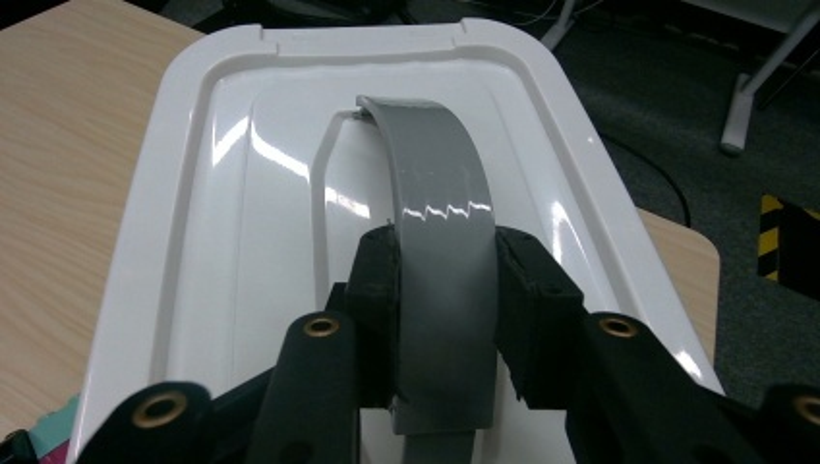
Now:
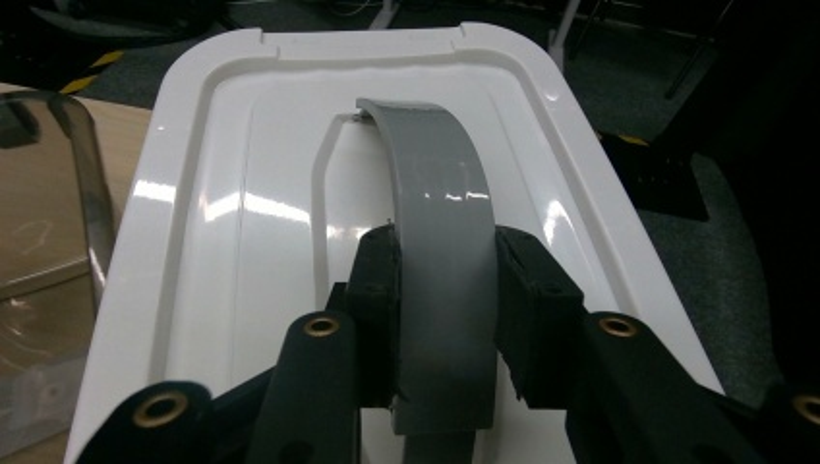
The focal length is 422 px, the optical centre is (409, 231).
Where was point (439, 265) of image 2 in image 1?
moved
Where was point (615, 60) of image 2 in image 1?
[818, 121]
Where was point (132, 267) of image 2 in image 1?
moved
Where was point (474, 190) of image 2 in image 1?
moved
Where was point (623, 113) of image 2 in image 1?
[816, 183]
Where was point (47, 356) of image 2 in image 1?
hidden
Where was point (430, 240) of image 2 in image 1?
moved
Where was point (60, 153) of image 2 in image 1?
hidden
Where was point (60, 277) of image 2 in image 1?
hidden
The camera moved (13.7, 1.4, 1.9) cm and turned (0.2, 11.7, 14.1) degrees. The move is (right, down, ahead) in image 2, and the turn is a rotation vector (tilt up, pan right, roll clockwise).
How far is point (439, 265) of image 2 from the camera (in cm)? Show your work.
Same point in image 1: it moved, so can't triangulate
Depth by eye ≈ 9.5 cm
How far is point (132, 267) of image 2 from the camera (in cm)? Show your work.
Same point in image 1: it moved, so can't triangulate
Depth by eye ≈ 16.5 cm
